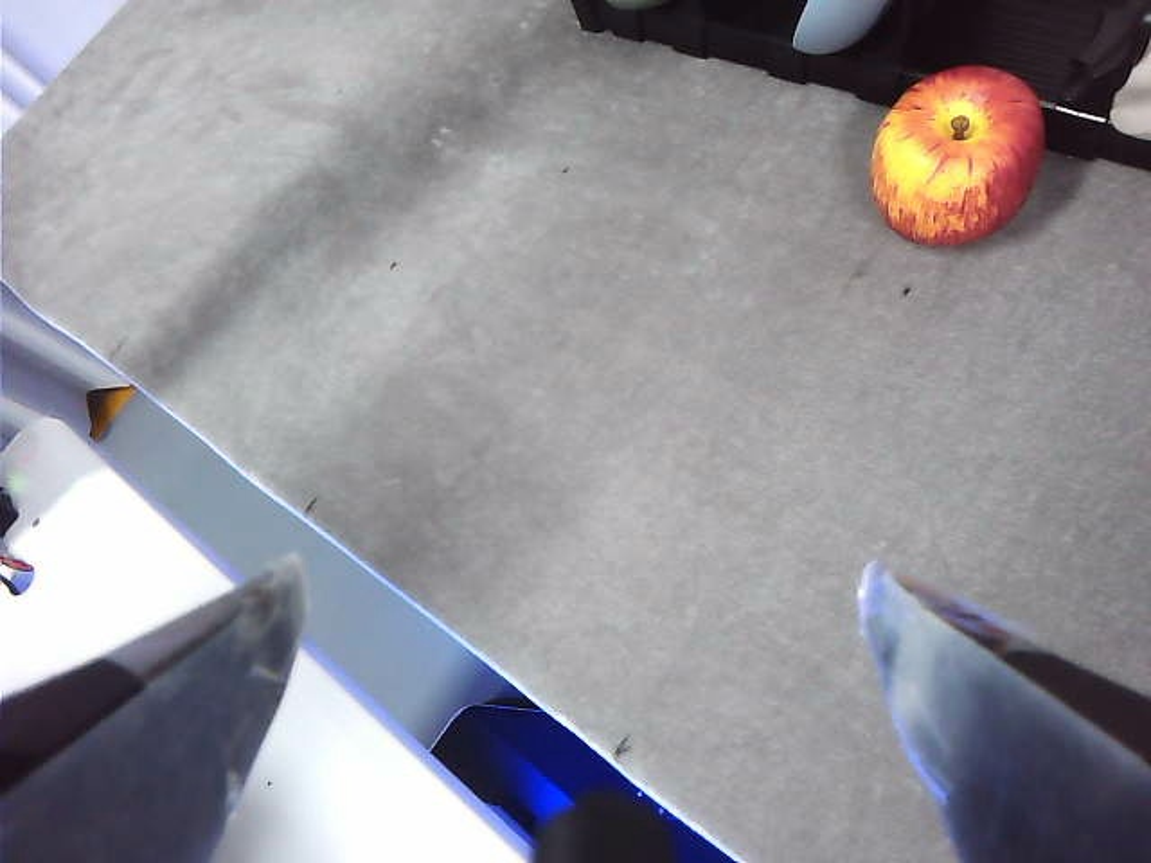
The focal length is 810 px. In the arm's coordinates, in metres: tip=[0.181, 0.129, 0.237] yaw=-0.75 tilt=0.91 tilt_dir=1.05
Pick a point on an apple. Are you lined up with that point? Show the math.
Apple: pixel (957, 153)
Spot straight below the gripper: (741, 759)
Gap right in the picture ≈ 0.115 m
Gap up in the picture ≈ 0.223 m
Picture right, in the arm's axes = (cos(yaw), sin(yaw)) = (cos(-0.75), sin(-0.75)) = (0.732, -0.682)
Picture up, in the arm's axes = (-sin(yaw), cos(yaw)) = (0.682, 0.732)
Move = gap right × picture right + gap up × picture up = 0.115 × (0.732, -0.682) + 0.223 × (0.682, 0.732) = (0.236, 0.085) m
Target = tip + move = (0.181, 0.129) + (0.236, 0.085) = (0.417, 0.214) m
Distance to move = √(0.236² + 0.085²) = 0.251 m
Lined up (within 0.02 m)? 0.251 ≥ 0.02, so no
